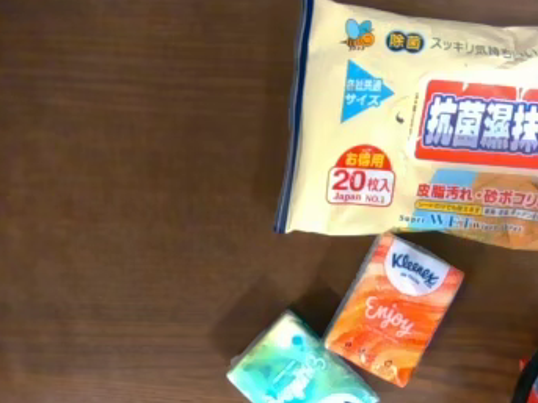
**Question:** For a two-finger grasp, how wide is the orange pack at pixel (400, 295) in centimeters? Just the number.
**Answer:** 5.3

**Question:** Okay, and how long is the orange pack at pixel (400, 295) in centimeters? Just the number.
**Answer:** 7.5

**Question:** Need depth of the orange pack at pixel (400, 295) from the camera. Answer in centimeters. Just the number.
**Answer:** 28.8

